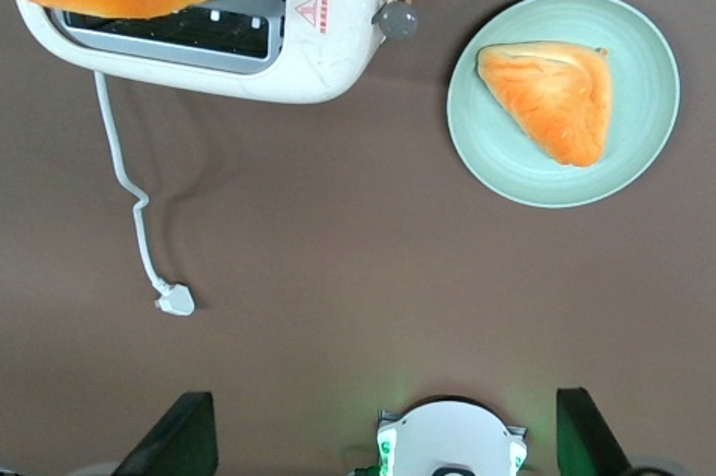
How much approach distance remains between the fingertips and the orange bread slice at column 552, row 86 (mm)? -> About 335 millimetres.
If the gripper were to line up with the orange bread slice at column 552, row 86, would it shift left or right? -> Right.
Gripper needs to face the green plate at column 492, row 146. What's the shift across and up/down (mm)? -> Right 68 millimetres, up 40 millimetres.
